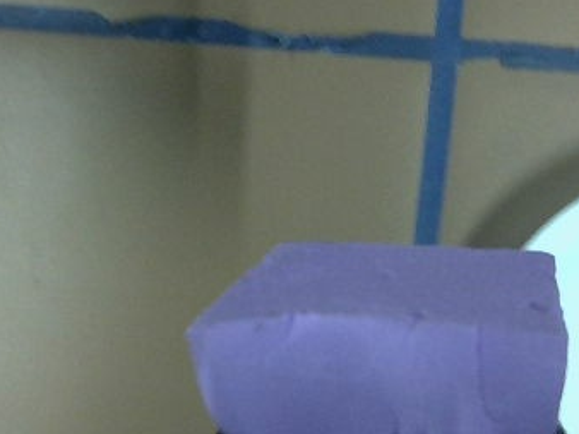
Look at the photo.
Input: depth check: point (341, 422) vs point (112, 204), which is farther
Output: point (112, 204)
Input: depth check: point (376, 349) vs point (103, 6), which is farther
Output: point (103, 6)
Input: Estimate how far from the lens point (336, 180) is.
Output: around 31.3 centimeters
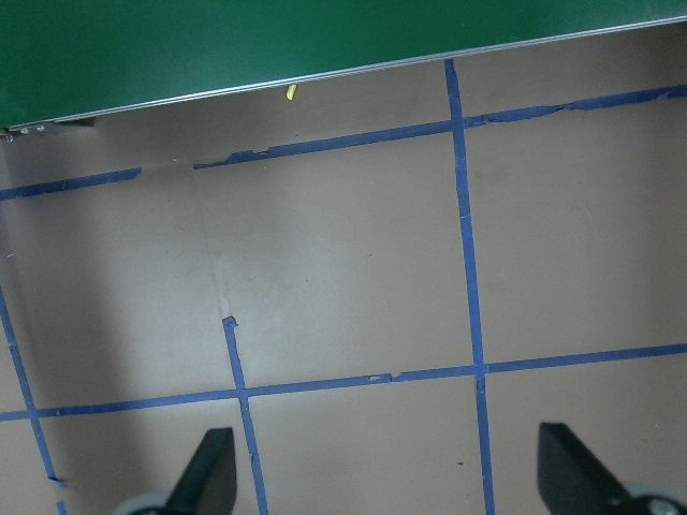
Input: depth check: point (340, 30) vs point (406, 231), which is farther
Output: point (406, 231)
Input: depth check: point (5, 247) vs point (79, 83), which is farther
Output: point (5, 247)
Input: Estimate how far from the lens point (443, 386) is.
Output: around 50.7 centimeters
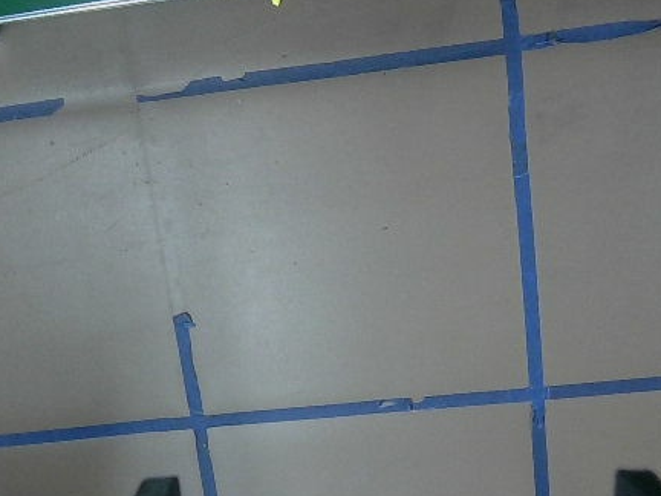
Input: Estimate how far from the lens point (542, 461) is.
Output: around 51.2 centimeters
